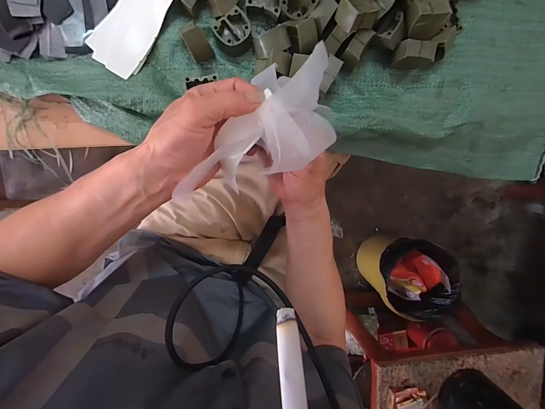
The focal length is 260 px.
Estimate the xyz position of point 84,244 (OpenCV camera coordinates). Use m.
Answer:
(-0.193, 0.041, 0.267)

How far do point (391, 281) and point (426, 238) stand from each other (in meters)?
0.368

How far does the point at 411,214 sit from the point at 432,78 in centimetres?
92.3

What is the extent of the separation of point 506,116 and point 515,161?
0.079 meters

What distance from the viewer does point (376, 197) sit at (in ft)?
3.818

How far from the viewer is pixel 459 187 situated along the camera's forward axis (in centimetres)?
118.0

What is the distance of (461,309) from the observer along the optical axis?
0.921 meters

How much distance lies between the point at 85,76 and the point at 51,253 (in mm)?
210

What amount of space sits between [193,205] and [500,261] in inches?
58.98

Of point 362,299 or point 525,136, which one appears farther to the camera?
point 362,299

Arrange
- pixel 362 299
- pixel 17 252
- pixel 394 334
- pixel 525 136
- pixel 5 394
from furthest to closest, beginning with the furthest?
1. pixel 362 299
2. pixel 394 334
3. pixel 525 136
4. pixel 17 252
5. pixel 5 394

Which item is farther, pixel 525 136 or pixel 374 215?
pixel 374 215

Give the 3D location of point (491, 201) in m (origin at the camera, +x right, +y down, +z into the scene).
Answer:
(0.984, -0.011, 1.170)

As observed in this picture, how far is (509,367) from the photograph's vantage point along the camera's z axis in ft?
2.373

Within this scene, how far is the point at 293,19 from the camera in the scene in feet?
1.092

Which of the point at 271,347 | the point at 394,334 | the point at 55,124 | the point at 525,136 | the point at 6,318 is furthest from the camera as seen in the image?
the point at 394,334

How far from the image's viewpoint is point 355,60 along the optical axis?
32.7 cm

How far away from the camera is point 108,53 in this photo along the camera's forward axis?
0.320m

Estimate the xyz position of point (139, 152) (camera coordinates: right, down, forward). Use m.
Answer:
(-0.117, -0.045, 0.228)

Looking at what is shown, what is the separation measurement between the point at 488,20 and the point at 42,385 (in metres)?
0.642

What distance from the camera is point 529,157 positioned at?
411 mm

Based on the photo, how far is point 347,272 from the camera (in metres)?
1.149

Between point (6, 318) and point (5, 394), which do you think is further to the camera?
point (6, 318)
